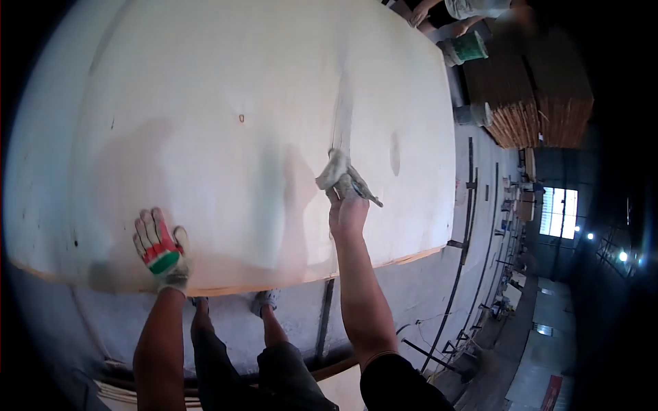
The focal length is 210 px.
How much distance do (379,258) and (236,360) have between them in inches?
48.78

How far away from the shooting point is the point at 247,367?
1105 mm

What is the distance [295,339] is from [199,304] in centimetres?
77.4

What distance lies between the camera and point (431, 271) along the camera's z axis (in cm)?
206.4

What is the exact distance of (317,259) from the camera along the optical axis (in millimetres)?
605

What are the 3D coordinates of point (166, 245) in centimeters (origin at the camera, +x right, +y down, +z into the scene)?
(-35.3, 8.8, 36.5)

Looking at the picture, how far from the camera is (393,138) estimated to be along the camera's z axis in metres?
0.726

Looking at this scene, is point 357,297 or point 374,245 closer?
point 357,297

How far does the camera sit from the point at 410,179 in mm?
792

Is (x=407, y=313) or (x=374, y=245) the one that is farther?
(x=407, y=313)

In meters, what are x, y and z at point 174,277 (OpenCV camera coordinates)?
(-0.338, 0.161, 0.365)

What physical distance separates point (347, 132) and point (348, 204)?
30.6cm

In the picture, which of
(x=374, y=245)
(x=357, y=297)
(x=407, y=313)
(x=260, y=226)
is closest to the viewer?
(x=357, y=297)

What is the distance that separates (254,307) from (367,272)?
1.002 meters

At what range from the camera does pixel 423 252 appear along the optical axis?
0.876 m

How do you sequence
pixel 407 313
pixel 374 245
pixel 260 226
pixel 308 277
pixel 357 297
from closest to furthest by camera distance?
pixel 357 297 < pixel 260 226 < pixel 308 277 < pixel 374 245 < pixel 407 313

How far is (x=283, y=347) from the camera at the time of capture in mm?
715

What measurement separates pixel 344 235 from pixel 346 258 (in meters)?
0.047

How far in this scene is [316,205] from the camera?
1.925ft

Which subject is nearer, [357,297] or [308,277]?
[357,297]

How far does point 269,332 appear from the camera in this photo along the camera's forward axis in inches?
34.71

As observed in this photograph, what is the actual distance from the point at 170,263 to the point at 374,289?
0.443m

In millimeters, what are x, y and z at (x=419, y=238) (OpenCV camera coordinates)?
(415, 146, 851)
